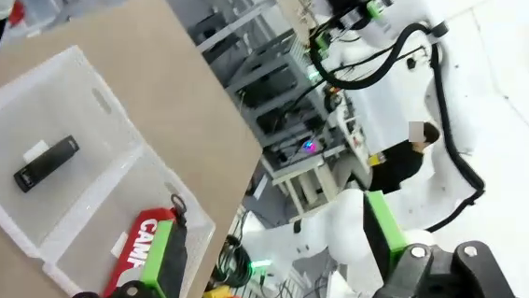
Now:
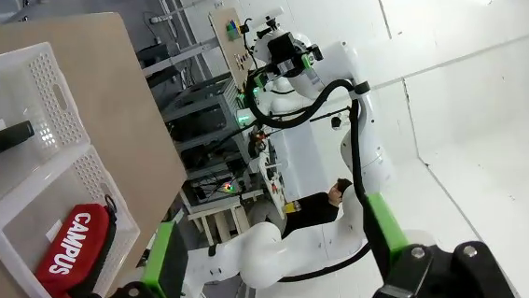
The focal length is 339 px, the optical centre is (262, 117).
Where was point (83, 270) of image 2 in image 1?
hidden
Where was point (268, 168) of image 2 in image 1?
[347, 122]
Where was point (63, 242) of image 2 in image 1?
[130, 257]
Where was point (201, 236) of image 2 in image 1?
[288, 200]
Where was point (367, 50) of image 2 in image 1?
out of view
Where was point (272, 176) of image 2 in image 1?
[352, 129]
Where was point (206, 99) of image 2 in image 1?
[274, 60]
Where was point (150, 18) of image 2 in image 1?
out of view
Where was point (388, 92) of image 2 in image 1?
[457, 25]
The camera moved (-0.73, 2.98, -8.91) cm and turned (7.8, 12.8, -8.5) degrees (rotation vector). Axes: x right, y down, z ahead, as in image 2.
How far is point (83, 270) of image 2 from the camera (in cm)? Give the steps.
Match in image 1: hidden, so can't triangulate
Depth ≈ 43.9 cm
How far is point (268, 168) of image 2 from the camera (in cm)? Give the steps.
Match in image 1: (347, 122)
Lens distortion: small
Corrected for the turn = (347, 122) rotated by (-7.8, -12.8, 8.5) degrees = (265, 175)
Parallax in y = 175 - 168 = 7 px, too small to triangulate
Depth ≈ 260.9 cm
